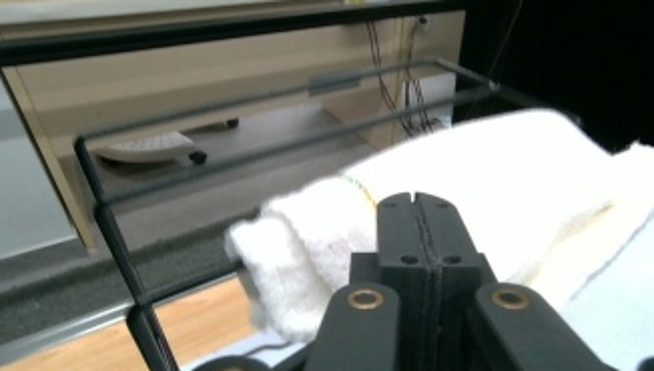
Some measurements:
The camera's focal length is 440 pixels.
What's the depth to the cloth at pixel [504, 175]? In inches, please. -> Roughly 5.0 in from the viewpoint.
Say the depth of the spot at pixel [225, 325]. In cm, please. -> Roughly 44.3 cm from the viewpoint.
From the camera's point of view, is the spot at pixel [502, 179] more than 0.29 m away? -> No
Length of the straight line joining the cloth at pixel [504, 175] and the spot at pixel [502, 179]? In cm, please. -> Just about 0.2 cm.
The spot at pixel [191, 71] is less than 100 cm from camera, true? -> No
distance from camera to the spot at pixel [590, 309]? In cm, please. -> Somewhere near 42.6 cm.
